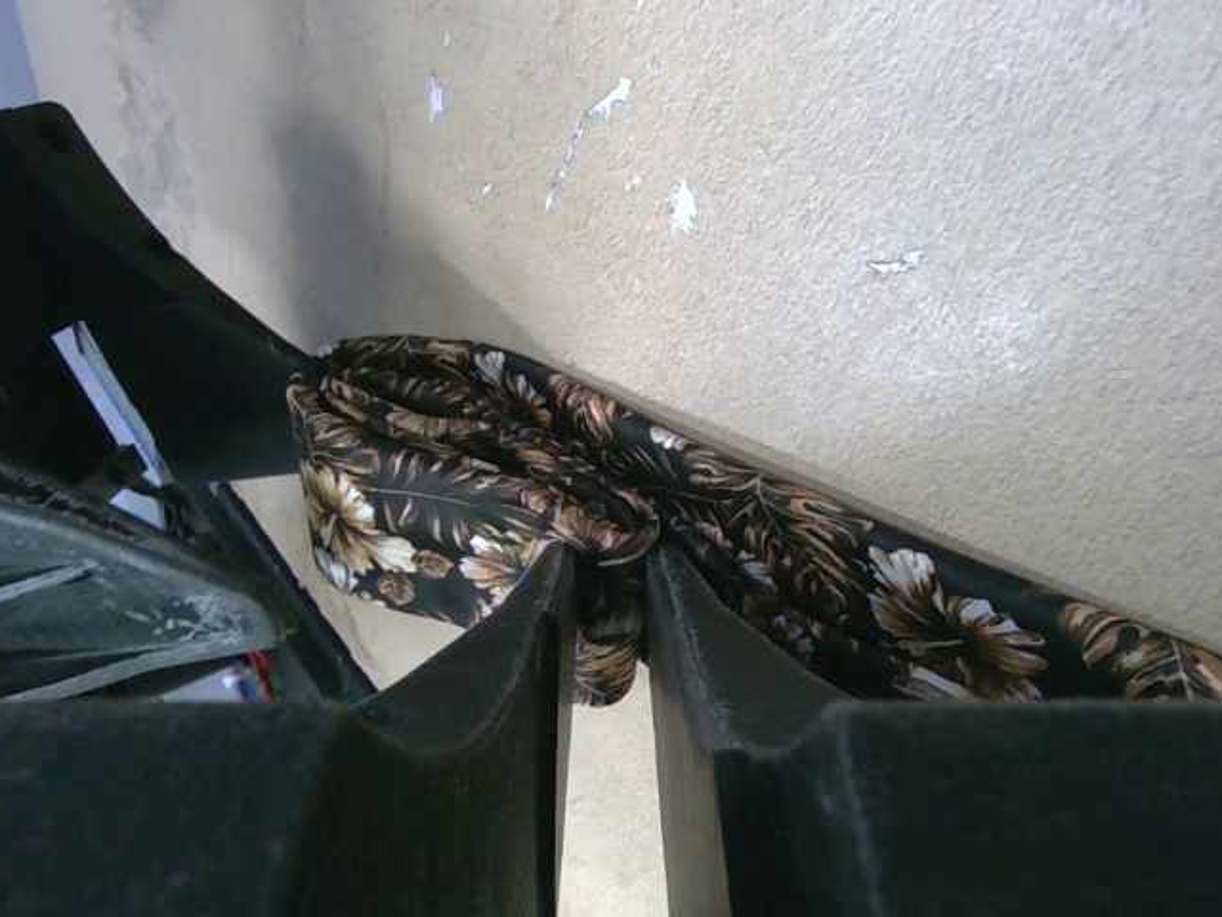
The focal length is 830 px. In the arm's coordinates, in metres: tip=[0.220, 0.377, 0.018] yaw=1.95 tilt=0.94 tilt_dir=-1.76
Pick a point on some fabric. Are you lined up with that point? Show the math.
Fabric: pixel (480, 459)
Spot straight below the gripper: (655, 538)
Error right in the picture ≈ -0.020 m
Error up in the picture ≈ 0.017 m
Picture right, in the arm's axes = (cos(yaw), sin(yaw)) = (cos(1.95), sin(1.95)) = (-0.370, 0.929)
Picture up, in the arm's axes = (-sin(yaw), cos(yaw)) = (-0.929, -0.370)
Move = error right * picture right + error up * picture up = -0.020 * (-0.370, 0.929) + 0.017 * (-0.929, -0.370) = (-0.008, -0.025) m
Goal = tip + move = (0.220, 0.377) + (-0.008, -0.025) = (0.212, 0.352) m
Distance to move = sqrt((-0.008)^2 + (-0.025)^2) = 0.026 m
Lined up (within 0.02 m)? 0.026 >= 0.02, so no
